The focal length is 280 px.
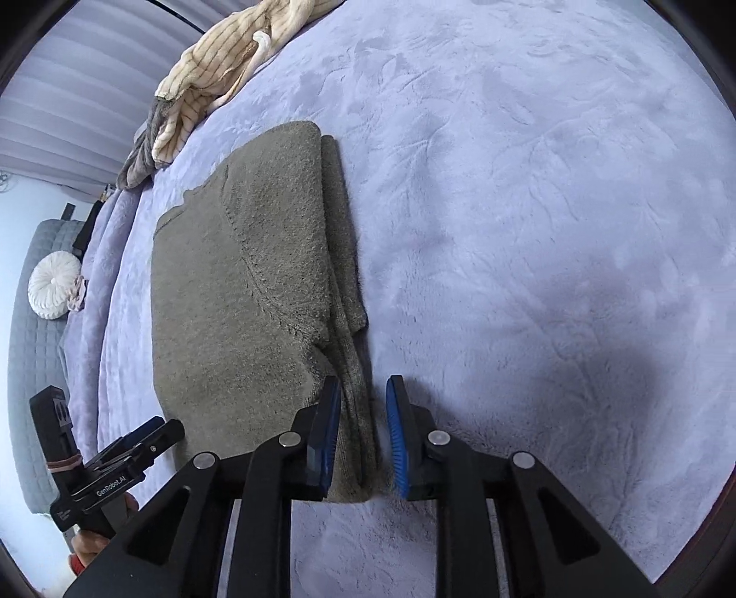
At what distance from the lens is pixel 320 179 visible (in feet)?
0.52

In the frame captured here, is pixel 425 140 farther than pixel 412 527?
Yes

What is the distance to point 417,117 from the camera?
0.14 meters

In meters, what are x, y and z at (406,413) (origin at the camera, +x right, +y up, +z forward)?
(0.015, -0.033, 0.090)

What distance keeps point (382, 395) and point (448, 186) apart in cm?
11.2

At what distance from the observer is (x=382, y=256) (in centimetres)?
14.9

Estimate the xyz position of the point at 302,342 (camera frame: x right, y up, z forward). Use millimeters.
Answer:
(-29, -14, 138)

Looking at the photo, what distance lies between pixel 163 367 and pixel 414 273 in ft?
0.69

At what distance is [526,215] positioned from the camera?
0.10m

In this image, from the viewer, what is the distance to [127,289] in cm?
39.9

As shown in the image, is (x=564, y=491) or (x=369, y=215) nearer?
(x=564, y=491)

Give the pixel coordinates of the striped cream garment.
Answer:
[212,78]

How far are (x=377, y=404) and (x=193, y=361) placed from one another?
134 mm

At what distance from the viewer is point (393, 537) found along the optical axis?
113mm

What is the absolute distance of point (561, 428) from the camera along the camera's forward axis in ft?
0.28

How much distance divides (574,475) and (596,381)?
41 mm

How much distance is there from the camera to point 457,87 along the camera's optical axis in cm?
12.9

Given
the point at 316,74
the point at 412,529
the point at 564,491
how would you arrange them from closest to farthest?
1. the point at 564,491
2. the point at 412,529
3. the point at 316,74
